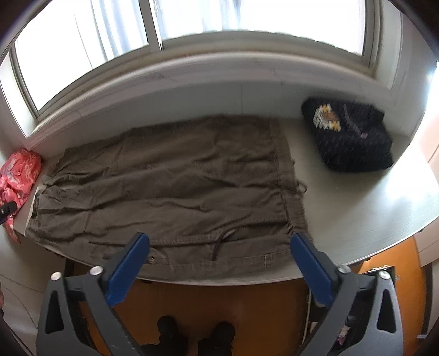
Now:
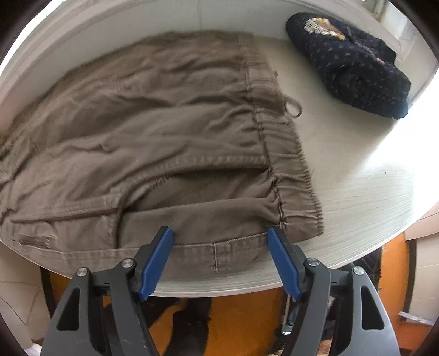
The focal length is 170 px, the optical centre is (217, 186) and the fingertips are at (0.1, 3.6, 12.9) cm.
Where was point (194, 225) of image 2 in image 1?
[255, 247]
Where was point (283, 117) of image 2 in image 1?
[296, 195]
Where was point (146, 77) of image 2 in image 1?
[220, 165]
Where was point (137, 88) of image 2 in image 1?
[216, 173]
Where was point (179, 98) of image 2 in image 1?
[240, 181]
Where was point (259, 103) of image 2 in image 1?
[284, 187]
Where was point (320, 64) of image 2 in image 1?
[321, 150]
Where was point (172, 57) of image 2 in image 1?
[232, 149]
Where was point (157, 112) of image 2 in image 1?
[230, 190]
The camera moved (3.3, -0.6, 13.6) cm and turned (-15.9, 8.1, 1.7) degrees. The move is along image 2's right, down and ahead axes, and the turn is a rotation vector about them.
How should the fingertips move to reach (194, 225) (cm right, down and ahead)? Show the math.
In image 1: (255, 247)
Lens distortion: too large to triangulate
Depth by eye ≈ 10.7 cm
Right of the camera = (x - centre x) * depth / focal length = (194 - 217) * 10.7 / 170 = -1.4 cm
Down from the camera = (y - centre y) * depth / focal length = (225 - 186) * 10.7 / 170 = 2.5 cm
From the fingertips = (right, down, depth) - fingertips = (-1.4, 2.5, 10.7) - (0.1, 3.6, 12.9) = (-1.5, -1.1, -2.2) cm
Between the fingers? maybe
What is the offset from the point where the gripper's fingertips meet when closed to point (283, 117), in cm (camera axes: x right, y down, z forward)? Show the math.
In image 1: (296, 195)
Lens distortion: too large to triangulate
Depth by eye ≈ 13.5 cm
Right of the camera ≈ 5.9 cm
Down from the camera ≈ -6.2 cm
From the fingertips = (right, down, depth) - fingertips = (5.9, -6.2, 13.5) - (0.1, 3.6, 12.9) = (5.8, -9.8, 0.6) cm
Between the fingers? no
